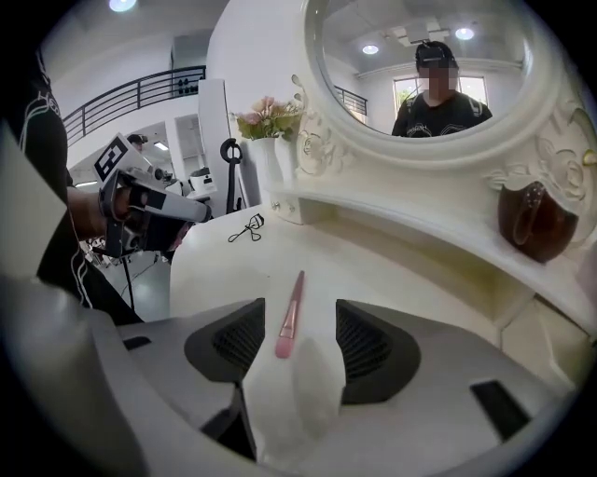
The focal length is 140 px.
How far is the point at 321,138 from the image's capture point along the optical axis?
1.043 feet

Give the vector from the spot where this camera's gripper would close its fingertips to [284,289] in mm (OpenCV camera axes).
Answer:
(-13, 20, 76)

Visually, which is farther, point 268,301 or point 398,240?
point 398,240

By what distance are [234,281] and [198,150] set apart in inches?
156.37

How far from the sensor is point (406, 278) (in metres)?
0.169

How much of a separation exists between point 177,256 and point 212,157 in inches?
51.76

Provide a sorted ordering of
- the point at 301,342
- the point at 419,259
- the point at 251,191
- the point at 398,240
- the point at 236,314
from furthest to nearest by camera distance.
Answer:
the point at 251,191 → the point at 398,240 → the point at 419,259 → the point at 301,342 → the point at 236,314

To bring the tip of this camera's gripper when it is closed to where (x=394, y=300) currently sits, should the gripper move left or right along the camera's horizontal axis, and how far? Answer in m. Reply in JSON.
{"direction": "right", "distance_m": 0.123}

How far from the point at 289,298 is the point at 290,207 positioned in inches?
9.07

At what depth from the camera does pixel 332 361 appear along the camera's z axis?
0.099m

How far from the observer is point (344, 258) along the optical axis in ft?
0.739

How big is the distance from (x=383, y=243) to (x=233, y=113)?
52.2cm

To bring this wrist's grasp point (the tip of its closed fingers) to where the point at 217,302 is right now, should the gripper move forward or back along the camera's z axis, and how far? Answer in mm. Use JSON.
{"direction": "forward", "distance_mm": 61}

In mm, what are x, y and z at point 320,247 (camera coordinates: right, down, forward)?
(40, 23, 261)

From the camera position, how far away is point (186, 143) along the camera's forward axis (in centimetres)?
242.3

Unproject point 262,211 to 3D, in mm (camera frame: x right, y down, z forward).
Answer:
(-128, -85, 484)

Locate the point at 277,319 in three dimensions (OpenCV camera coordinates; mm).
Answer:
(-24, 95, 145)

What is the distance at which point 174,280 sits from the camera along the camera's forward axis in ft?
0.678

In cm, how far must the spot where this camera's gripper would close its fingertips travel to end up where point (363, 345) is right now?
6.2

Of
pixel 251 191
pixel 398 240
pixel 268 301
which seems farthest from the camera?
pixel 251 191

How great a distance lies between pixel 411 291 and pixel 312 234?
211mm

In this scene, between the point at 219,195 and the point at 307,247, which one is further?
the point at 219,195

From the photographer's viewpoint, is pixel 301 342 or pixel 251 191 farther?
pixel 251 191

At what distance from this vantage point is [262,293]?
17.9cm

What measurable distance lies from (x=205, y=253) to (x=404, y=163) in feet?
1.392

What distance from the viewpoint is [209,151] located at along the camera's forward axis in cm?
112.0

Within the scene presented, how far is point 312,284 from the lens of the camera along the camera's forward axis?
0.607ft
